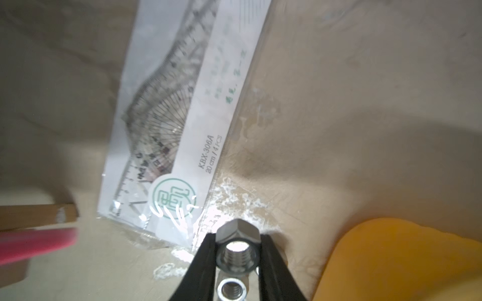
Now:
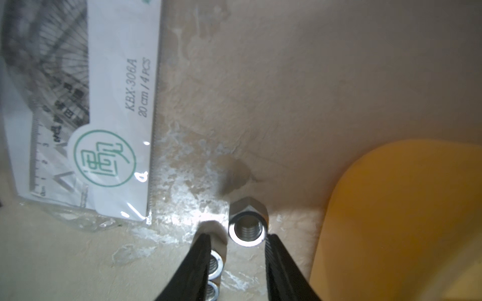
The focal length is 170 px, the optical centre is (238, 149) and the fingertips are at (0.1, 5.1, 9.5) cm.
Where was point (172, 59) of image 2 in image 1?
[235, 136]
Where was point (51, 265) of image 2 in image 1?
[102, 269]
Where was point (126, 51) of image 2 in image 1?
[208, 130]
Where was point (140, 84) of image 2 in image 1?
[212, 152]
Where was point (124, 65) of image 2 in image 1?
[205, 139]
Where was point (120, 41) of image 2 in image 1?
[205, 123]
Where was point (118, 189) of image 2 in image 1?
[176, 221]
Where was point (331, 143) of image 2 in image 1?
[340, 212]
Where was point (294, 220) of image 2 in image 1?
[305, 265]
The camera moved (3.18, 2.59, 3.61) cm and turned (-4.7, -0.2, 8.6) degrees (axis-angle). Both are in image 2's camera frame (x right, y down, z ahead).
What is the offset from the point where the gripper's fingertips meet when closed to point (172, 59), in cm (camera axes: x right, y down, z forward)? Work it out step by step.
In image 1: (235, 136)
Lens distortion: small
Without the rotation = (235, 136) rotated by (4.7, 0.2, -8.6) degrees = (233, 122)
Parallax in y = 122 − 59 = 63 px
Pixels from centre = 122 − 149 = -27 px
Depth = (focal length × move down − pixels from centre × move ahead) ÷ parallax = (170 × 2.59 − (-27) × 3.61) ÷ 63 = (440.3 − (-97.47)) ÷ 63 = 537.77 ÷ 63 = 8.5 cm
Right of the camera ≈ -3.3 cm
Down from the camera ≈ -4.2 cm
From the fingertips = (right, down, depth) − fingertips = (-3.3, -4.2, 8.5) − (0.1, 5.1, 9.5) = (-3.4, -9.3, -1.0) cm
Is that point where the fingertips would close? no
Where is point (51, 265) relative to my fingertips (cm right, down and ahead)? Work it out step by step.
In image 1: (102, 269)
Lens distortion: small
Without the rotation = (102, 269) rotated by (4.7, 0.2, -8.6) degrees = (128, 266)
Parallax in x = 128 − 51 = 77 px
Pixels from centre = 128 − 238 = -110 px
Depth = (focal length × move right − pixels from centre × move ahead) ÷ parallax = (170 × 3.18 − (-110) × 3.61) ÷ 77 = (540.6 − (-397.1)) ÷ 77 = 937.7 ÷ 77 = 12.2 cm
Right of the camera ≈ -13.5 cm
Down from the camera ≈ 7.8 cm
From the fingertips = (right, down, depth) − fingertips = (-13.5, 7.8, 12.2) − (0.1, 5.1, 9.5) = (-13.6, 2.7, 2.7) cm
Is that point where the fingertips would close? no
